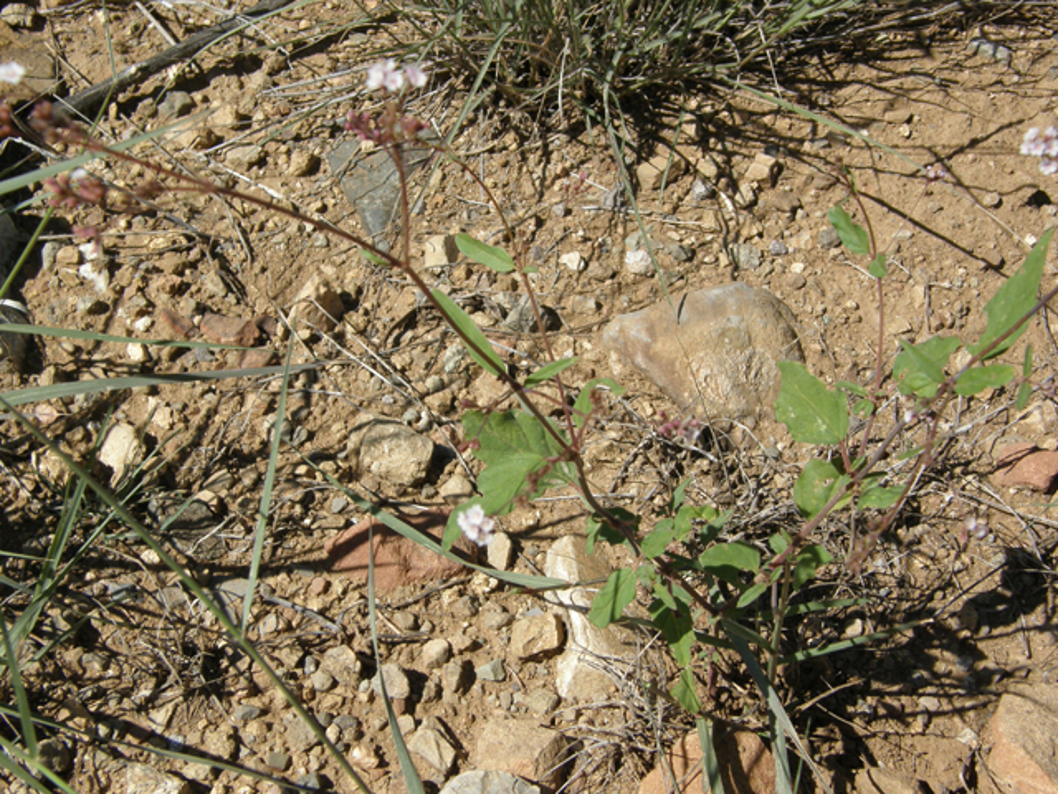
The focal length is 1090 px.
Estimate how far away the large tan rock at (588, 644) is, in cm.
59.4
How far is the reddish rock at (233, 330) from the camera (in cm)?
71.3
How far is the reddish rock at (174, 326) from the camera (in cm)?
72.0
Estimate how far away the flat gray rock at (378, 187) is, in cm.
77.2
